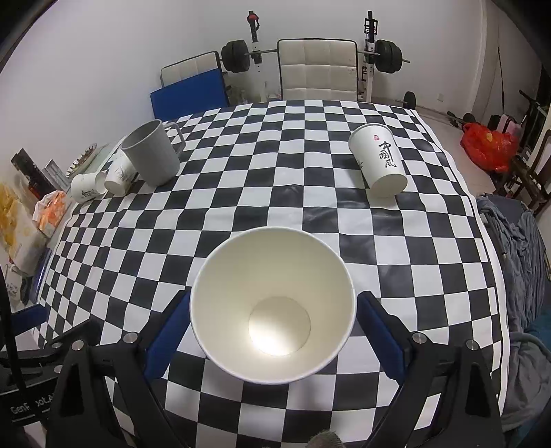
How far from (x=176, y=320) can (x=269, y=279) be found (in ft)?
0.279

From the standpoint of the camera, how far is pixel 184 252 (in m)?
0.266

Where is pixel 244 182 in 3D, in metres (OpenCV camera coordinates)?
(-0.048, -0.066, 0.327)

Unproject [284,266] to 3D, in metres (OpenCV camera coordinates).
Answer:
(0.006, 0.031, 0.152)

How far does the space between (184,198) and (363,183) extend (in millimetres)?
283

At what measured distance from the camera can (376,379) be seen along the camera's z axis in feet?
0.499

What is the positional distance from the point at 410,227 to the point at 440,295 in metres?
0.100

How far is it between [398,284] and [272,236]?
170 mm

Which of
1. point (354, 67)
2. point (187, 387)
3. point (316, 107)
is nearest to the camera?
point (187, 387)

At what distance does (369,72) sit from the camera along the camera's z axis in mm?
1502

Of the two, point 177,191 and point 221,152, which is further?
point 221,152

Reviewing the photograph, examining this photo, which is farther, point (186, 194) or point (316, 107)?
point (316, 107)

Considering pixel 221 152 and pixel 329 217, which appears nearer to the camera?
pixel 329 217

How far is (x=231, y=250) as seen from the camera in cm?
13.5

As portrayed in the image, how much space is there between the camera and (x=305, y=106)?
0.463 meters

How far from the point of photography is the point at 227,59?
1.390 meters

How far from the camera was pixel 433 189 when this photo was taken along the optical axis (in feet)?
0.911

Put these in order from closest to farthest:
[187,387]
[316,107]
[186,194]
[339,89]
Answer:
[187,387] → [186,194] → [316,107] → [339,89]

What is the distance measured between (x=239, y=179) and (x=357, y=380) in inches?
12.38

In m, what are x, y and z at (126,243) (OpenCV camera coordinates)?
(-0.249, 0.029, 0.291)

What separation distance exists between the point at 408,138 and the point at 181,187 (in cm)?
45.6

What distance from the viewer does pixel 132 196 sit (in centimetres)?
35.2

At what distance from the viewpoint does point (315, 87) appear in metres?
0.966
